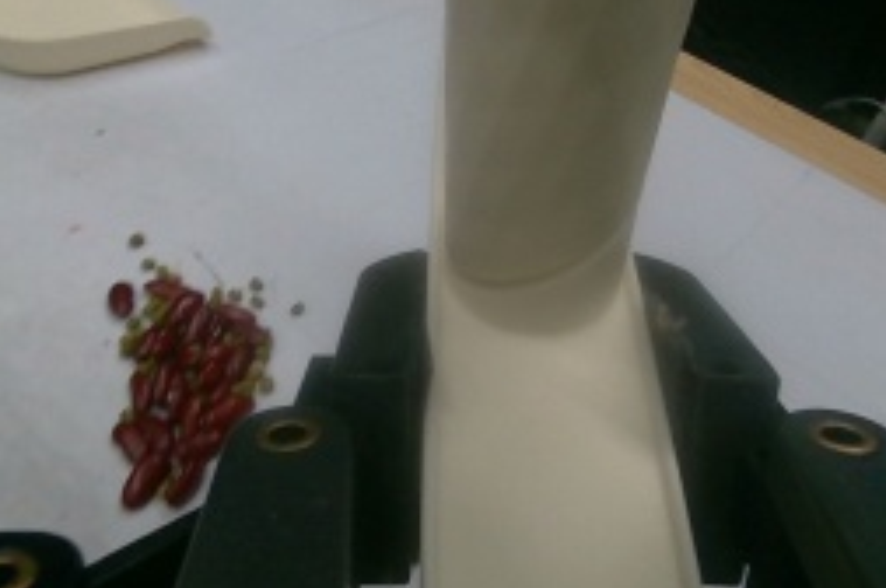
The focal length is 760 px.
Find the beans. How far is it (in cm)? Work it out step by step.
Position in the image: (183, 376)
Edge pixels: (129, 387), (269, 383)
Size in the image = sqrt((269 - 129)^2 + (387 - 383)^2) = 140 px
Actual size: about 4.2 cm
Distance = focal length * actual size / size in the image = 760 * 4.2 / 140 = 22.8 cm
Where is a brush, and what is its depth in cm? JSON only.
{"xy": [541, 488], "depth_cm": 7.9}
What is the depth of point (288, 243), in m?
0.296
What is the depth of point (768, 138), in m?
0.455
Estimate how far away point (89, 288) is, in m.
0.262
